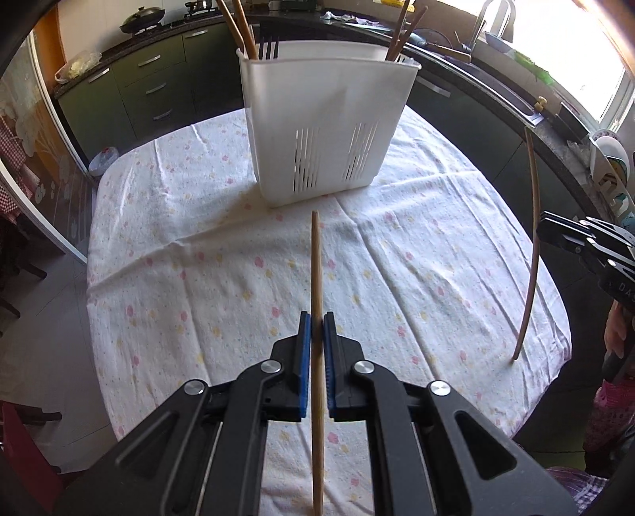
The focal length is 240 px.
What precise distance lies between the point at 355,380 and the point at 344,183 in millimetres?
224

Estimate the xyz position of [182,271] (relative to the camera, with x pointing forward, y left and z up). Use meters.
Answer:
(0.212, 0.128, -0.011)

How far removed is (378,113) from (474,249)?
0.197 m

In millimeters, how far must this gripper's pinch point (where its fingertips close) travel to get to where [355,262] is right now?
114

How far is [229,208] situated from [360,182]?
149mm

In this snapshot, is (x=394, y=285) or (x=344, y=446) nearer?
(x=344, y=446)

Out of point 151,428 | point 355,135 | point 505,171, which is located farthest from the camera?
point 505,171

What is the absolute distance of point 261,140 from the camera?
6.73 inches

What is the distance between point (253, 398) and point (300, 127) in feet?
0.594

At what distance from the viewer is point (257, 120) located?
0.155 meters

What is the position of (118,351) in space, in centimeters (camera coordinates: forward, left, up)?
(16.7, 19.1, -8.9)

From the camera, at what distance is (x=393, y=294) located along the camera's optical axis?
221mm

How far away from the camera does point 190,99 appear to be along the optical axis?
4.214ft

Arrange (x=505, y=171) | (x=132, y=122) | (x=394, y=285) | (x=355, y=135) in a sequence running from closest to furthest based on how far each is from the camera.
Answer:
1. (x=355, y=135)
2. (x=394, y=285)
3. (x=505, y=171)
4. (x=132, y=122)

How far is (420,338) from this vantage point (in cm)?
20.3

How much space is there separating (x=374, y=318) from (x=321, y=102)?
184 millimetres

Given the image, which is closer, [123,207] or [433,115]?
[123,207]

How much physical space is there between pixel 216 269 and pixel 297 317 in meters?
0.088

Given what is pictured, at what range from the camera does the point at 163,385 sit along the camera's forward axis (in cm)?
16.2

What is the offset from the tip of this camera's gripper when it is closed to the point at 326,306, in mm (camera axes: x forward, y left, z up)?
(80, -10, -6)

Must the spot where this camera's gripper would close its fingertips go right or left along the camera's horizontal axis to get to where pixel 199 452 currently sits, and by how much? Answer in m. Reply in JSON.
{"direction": "left", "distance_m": 0.033}

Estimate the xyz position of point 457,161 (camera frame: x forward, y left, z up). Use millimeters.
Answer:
(338, -240, 166)

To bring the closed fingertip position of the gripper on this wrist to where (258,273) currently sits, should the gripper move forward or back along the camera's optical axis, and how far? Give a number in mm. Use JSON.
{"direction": "forward", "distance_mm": 89}

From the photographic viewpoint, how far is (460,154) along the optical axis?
0.347 metres

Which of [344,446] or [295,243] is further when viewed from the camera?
[295,243]

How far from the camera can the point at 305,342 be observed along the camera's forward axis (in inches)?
3.80

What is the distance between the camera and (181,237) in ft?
0.747
